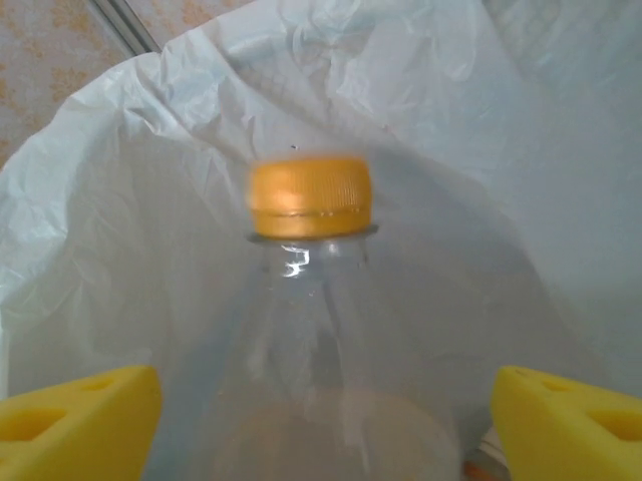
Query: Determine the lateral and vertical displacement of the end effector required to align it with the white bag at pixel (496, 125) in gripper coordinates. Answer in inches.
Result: Go 1.7 inches to the right and 2.2 inches up.
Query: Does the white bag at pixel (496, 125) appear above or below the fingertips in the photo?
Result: The white bag at pixel (496, 125) appears above the fingertips in the photo.
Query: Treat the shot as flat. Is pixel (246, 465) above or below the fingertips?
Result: Pixel (246, 465) appears below the fingertips in the shot.
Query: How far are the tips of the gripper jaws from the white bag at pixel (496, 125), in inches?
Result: Looks like 3.0 inches.
